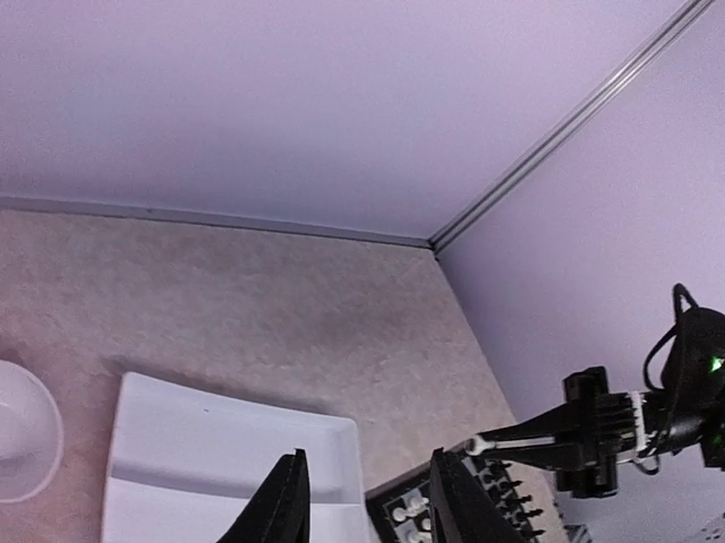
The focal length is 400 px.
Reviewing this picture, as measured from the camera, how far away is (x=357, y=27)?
0.40 m

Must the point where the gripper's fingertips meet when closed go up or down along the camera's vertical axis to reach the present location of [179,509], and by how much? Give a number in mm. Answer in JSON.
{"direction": "down", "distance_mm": 173}

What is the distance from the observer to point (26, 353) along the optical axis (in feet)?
0.94

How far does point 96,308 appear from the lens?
0.36 meters

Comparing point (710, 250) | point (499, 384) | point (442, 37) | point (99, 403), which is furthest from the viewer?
point (499, 384)

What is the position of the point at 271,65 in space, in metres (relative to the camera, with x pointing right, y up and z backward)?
(-0.105, 0.234, -0.403)

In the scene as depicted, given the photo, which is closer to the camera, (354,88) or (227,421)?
(227,421)

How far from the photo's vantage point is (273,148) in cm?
52.0

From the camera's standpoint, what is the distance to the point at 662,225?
0.58m

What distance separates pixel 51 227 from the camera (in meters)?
0.37

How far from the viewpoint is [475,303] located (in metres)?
0.88

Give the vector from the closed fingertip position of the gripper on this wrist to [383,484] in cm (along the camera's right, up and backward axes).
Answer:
(2.3, -21.9, -36.4)

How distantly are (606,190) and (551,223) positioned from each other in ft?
0.45

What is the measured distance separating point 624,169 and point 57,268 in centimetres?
90.4

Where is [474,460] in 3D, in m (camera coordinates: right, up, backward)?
(0.169, -0.291, -0.555)

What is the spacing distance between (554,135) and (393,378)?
1.884ft

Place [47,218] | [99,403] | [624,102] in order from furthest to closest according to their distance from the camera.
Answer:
[624,102], [47,218], [99,403]

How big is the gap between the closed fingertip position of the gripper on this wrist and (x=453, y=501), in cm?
2.9

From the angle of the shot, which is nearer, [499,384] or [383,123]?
[383,123]

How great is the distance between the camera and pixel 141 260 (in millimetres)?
433

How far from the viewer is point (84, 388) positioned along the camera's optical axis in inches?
12.26

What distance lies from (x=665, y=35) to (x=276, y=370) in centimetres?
90.6

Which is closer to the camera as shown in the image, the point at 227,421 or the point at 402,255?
the point at 227,421

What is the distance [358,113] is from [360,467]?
45.1 centimetres

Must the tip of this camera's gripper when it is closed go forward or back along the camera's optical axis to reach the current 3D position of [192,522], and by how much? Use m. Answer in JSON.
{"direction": "forward", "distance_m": 0.207}

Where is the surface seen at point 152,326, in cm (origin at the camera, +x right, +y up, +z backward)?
(-23.4, -6.0, -39.8)

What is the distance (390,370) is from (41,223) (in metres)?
0.52
